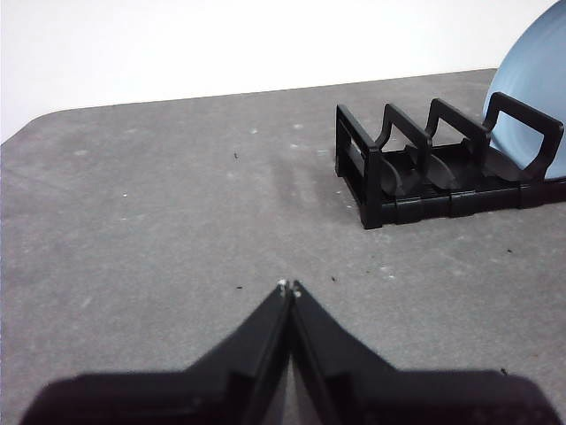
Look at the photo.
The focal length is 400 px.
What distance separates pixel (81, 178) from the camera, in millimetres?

It's roughly 483 mm from the lens.

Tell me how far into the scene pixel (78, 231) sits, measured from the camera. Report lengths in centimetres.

39 cm or so.

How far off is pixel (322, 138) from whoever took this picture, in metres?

Roughly 0.55 m.

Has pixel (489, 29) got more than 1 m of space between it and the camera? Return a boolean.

False

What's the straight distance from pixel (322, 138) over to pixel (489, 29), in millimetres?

It's about 471 mm.

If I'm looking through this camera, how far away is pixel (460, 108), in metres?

It's 0.62 m away.

